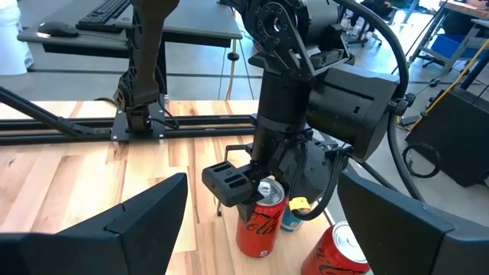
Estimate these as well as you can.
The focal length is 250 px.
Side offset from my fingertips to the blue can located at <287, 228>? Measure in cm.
Right 6.9 cm.
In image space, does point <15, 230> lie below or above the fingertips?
Below.
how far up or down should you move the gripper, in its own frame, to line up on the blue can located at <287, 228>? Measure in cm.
Down 24.4 cm.
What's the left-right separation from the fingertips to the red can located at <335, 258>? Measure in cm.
Right 10.2 cm.
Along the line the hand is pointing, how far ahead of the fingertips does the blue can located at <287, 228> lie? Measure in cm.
25.4 cm.
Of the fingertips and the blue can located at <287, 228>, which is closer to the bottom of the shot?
The blue can located at <287, 228>.
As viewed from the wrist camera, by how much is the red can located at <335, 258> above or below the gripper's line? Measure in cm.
Down 18.5 cm.
